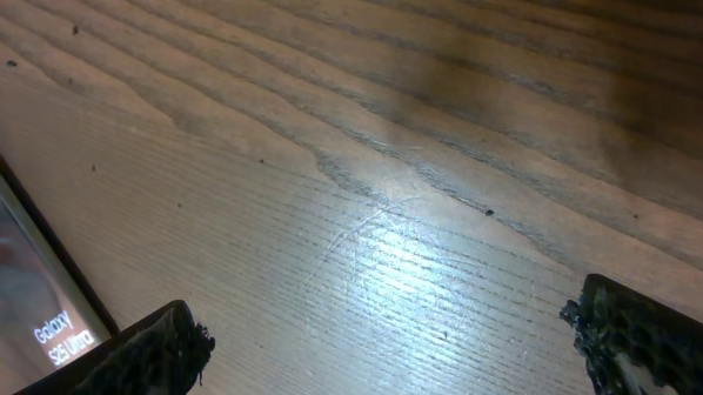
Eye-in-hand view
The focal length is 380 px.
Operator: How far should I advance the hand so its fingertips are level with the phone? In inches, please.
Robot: Roughly 5.1 inches.
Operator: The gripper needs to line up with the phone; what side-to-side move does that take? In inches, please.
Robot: 9.0 inches left.
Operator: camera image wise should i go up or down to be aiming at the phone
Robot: Down.
